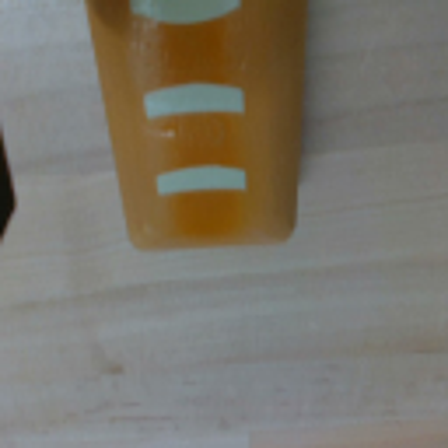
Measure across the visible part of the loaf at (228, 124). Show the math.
Physical size ≈ 4.3 cm
Opposite edges: (110, 124), (299, 124)
Size in the image = 299 − 110 = 189 px
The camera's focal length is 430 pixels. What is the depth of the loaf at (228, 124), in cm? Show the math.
Distance from the camera = focal length × physical size ÷ size in the image = 430 × 4.3 ÷ 189 = 9.8 cm
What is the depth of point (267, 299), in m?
0.156
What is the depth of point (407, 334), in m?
0.166
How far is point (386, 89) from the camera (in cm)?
11.7
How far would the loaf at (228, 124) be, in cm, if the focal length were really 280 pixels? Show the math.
Distance from the camera = focal length × physical size ÷ size in the image = 280 × 4.3 ÷ 189 = 6.4 cm
